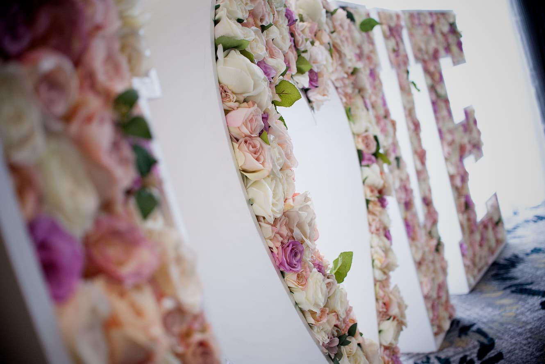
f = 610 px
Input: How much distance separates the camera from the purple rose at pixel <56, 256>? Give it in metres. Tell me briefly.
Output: The camera is separated from the purple rose at pixel <56, 256> by 0.556 m.
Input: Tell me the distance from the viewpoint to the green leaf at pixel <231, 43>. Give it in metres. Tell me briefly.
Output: The green leaf at pixel <231, 43> appears at a camera distance of 1.091 m.
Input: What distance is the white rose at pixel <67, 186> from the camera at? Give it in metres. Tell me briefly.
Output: The white rose at pixel <67, 186> has a depth from the camera of 0.561 m.
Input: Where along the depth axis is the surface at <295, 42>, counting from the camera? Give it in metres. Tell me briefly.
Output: From the viewpoint of this photo, the surface at <295, 42> is 1.541 m away.
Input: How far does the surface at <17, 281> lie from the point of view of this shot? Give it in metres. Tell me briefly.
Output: Looking through the camera, the surface at <17, 281> is about 0.542 m away.
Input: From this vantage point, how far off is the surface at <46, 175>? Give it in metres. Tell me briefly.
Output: The estimated depth of the surface at <46, 175> from the camera is 0.551 m.
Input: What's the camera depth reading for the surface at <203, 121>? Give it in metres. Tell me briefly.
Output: In this image, the depth of the surface at <203, 121> is roughly 1.078 m.
